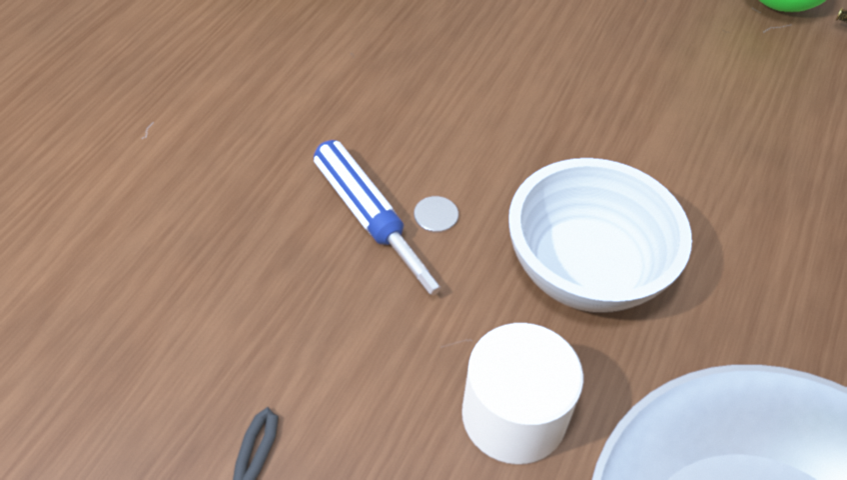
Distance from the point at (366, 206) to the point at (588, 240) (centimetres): 10.1
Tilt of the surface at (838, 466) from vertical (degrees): 46
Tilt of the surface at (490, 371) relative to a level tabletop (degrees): 0
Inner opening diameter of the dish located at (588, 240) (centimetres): 6.7
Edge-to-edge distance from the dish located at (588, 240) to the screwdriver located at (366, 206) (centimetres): 3.5
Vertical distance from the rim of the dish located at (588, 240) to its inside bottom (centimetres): 2.4
